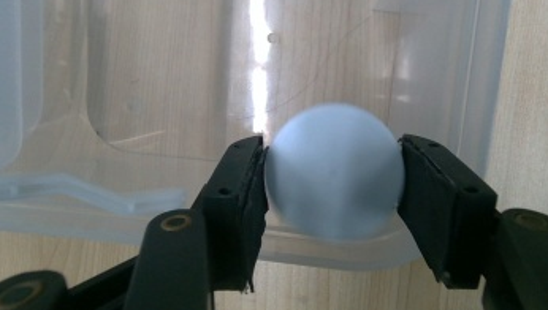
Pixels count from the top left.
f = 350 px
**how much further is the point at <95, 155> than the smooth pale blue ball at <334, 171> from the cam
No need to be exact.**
12cm

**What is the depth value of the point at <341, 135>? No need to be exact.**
9cm

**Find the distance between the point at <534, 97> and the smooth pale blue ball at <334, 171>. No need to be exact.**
16cm

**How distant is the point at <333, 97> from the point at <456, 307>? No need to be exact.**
15cm

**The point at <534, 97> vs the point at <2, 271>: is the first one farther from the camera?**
no

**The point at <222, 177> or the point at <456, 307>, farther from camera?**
the point at <456, 307>

